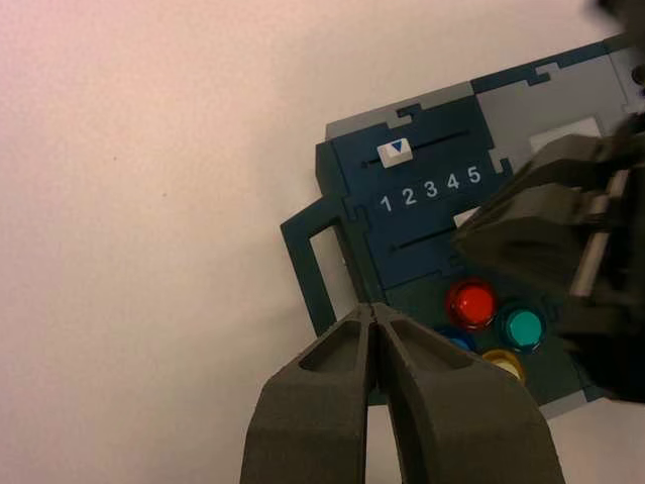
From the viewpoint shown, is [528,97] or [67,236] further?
[67,236]

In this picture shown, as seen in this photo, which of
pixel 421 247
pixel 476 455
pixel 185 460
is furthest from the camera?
pixel 185 460

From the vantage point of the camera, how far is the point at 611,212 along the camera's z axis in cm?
14.4

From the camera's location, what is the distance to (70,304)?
1.132 ft

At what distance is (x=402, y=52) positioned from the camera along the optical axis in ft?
1.202

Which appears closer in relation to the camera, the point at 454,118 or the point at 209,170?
the point at 454,118

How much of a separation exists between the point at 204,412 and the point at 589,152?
311 millimetres

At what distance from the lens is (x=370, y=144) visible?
271 millimetres

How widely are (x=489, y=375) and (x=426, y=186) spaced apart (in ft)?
0.702

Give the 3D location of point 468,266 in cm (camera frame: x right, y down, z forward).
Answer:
(9.1, 1.5, 26.7)

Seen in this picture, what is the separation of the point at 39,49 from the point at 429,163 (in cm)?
32.6

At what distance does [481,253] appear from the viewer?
0.214 metres

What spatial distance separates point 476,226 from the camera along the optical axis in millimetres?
206

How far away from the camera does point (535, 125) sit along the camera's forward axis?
10.88 inches

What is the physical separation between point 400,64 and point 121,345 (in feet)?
1.047

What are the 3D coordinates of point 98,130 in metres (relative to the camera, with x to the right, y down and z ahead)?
(-0.178, -0.089, 0.356)

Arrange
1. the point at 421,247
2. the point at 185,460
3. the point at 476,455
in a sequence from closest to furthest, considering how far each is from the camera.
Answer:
the point at 476,455 < the point at 421,247 < the point at 185,460

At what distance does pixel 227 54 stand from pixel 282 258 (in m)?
0.175

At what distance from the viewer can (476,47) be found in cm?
36.8

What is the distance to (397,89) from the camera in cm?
36.3

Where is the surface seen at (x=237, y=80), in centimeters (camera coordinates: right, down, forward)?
(-6.9, -13.3, 36.2)

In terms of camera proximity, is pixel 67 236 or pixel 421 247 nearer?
pixel 421 247

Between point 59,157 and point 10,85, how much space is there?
0.071m
